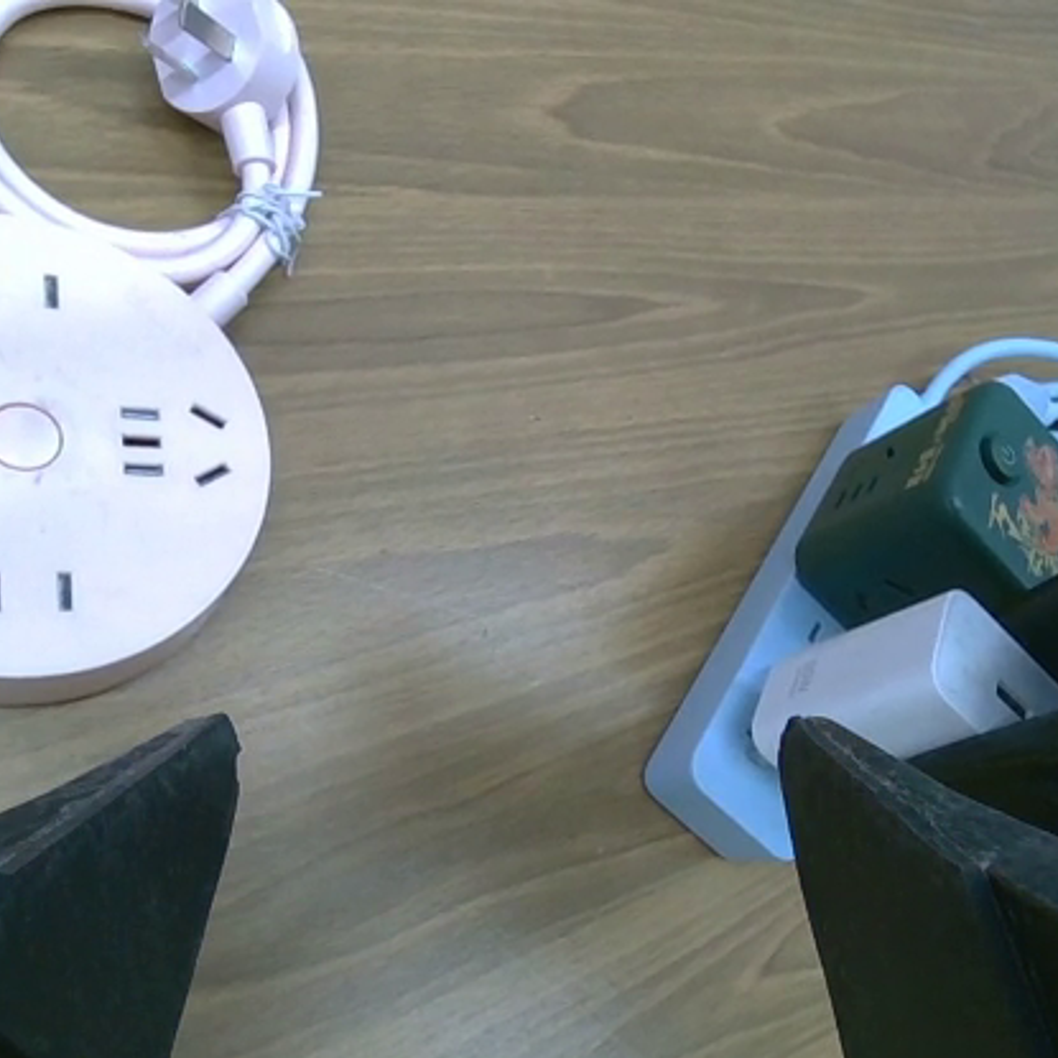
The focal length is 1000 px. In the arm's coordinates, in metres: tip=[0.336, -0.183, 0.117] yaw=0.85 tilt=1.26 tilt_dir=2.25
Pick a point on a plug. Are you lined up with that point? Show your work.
Plug: at (225, 52)
Going straight down, the gripper lands at: (318, 822)
Offset right in the image ≈ -0.047 m
Offset up in the image ≈ 0.181 m
Image right, in the arm's axes = (cos(yaw), sin(yaw)) = (cos(0.85), sin(0.85)) = (0.660, 0.751)
Image up, in the arm's axes = (-sin(yaw), cos(yaw)) = (-0.751, 0.660)
Move = offset right · image right + offset up · image up = -0.047 · (0.660, 0.751) + 0.181 · (-0.751, 0.660) = (-0.167, 0.084) m
New position = tip + move = (0.336, -0.183) + (-0.167, 0.084) = (0.169, -0.099) m
Distance to move = √((-0.167)² + 0.084²) = 0.187 m
Lined up (within 0.02 m)? 0.187 ≥ 0.02, so no
